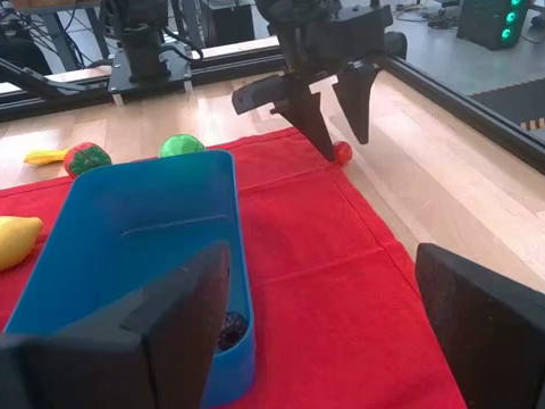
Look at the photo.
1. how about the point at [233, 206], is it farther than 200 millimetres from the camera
Yes
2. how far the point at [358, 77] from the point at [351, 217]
As the crow flies, the point at [358, 77] to the point at [351, 217] is 150 millimetres.
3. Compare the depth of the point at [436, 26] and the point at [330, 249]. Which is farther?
Given the point at [436, 26] and the point at [330, 249], the farther one from the lens is the point at [436, 26].
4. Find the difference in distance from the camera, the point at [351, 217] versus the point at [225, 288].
The distance from the camera to the point at [351, 217] minus the distance to the point at [225, 288] comes out to 232 millimetres.
